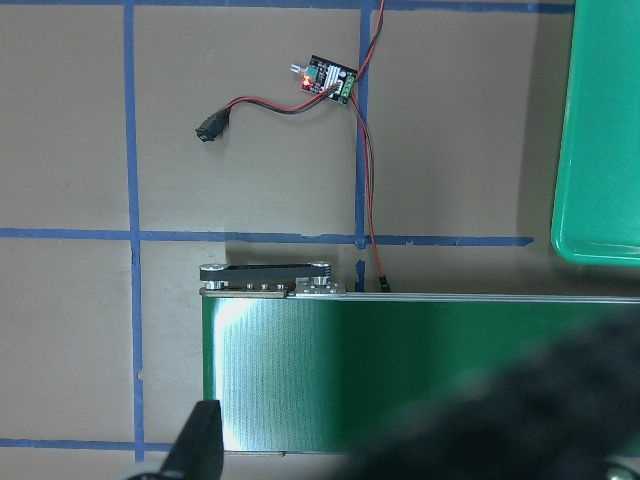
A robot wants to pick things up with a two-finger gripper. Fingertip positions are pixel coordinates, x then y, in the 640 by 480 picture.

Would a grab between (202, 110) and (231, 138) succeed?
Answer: Yes

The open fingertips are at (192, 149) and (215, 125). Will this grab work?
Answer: No

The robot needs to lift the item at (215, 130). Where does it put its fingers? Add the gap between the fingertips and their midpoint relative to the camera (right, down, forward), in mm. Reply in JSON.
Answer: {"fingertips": [[200, 113], [230, 138]], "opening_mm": 40, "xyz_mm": [-110, -119, 477]}

